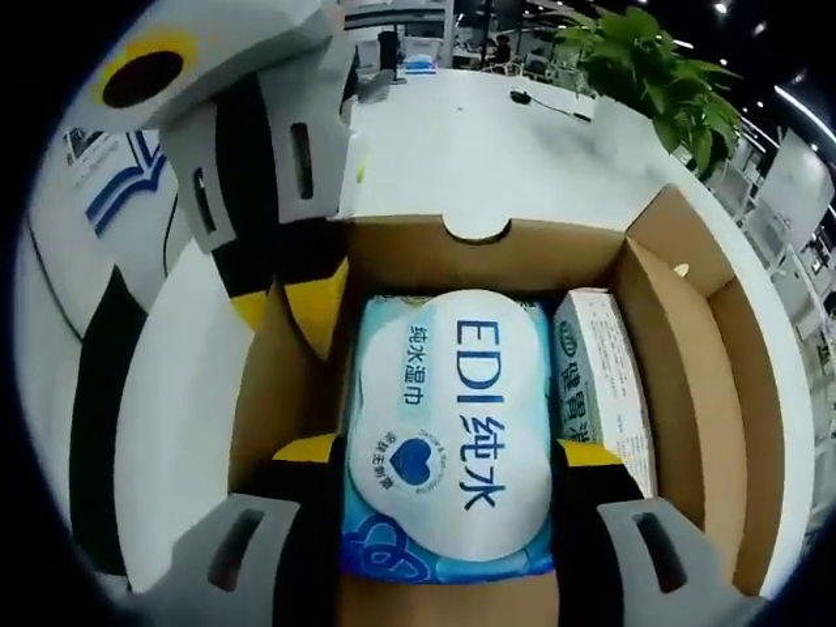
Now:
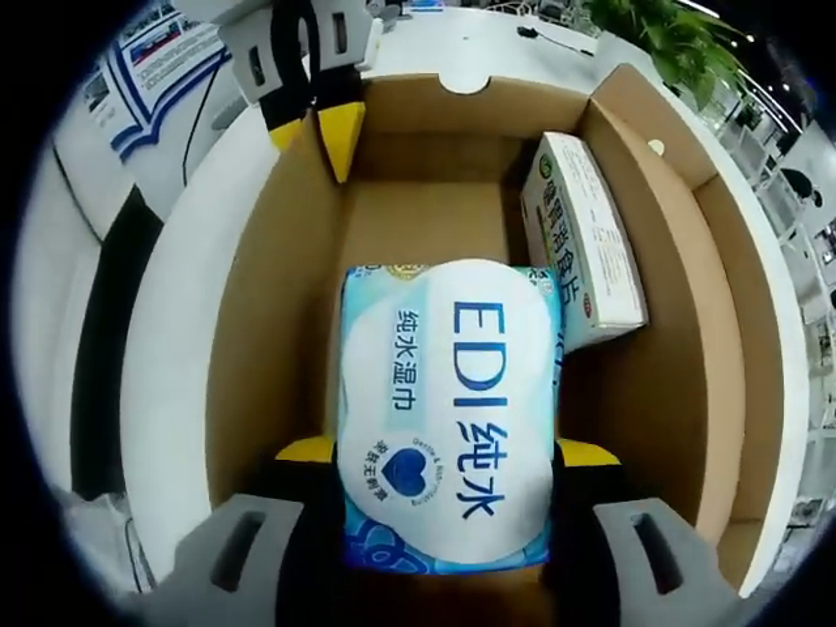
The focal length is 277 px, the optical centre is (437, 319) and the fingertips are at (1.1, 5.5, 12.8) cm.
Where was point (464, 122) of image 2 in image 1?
[477, 270]
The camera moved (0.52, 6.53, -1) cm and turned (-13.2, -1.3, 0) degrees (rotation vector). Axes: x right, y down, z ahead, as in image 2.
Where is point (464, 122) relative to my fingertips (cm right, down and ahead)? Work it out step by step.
In image 1: (477, 270)
Lens distortion: too large to triangulate
Estimated depth ≈ 13.4 cm
Right of the camera ≈ 1.6 cm
Down from the camera ≈ -11.8 cm
From the fingertips = (right, down, depth) - fingertips = (1.6, -11.8, 13.4) - (1.1, 5.5, 12.8) = (0.5, -17.3, 0.6) cm
If I closed now, would that point be between the fingertips? no
